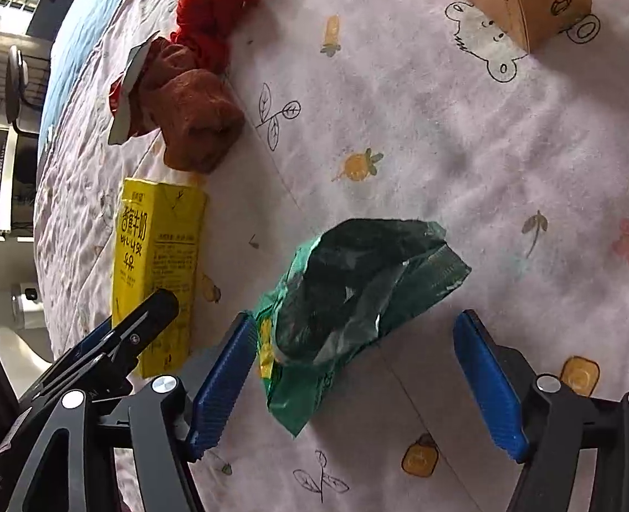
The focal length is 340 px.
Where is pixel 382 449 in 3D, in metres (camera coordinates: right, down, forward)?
(0.027, 0.085, 0.130)

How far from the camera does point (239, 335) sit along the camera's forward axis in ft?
0.349

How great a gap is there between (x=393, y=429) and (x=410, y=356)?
3.5 cm

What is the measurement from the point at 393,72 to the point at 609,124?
8.6 cm

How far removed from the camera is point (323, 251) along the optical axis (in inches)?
3.65

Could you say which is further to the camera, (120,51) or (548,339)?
(120,51)

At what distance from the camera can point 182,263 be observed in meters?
0.194

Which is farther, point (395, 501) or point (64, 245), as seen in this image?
point (64, 245)

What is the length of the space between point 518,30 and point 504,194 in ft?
0.190

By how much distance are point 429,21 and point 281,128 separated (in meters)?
0.086

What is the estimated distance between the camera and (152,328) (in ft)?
0.541

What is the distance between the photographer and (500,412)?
71 millimetres

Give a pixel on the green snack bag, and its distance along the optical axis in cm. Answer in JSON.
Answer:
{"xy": [350, 307], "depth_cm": 10.0}

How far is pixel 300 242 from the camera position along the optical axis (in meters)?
0.153

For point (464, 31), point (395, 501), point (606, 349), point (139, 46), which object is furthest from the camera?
point (139, 46)

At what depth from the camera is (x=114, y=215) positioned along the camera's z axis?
28.0 centimetres

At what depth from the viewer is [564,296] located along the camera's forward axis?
3.48 inches

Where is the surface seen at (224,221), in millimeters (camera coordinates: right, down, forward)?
(-50, -19, 185)
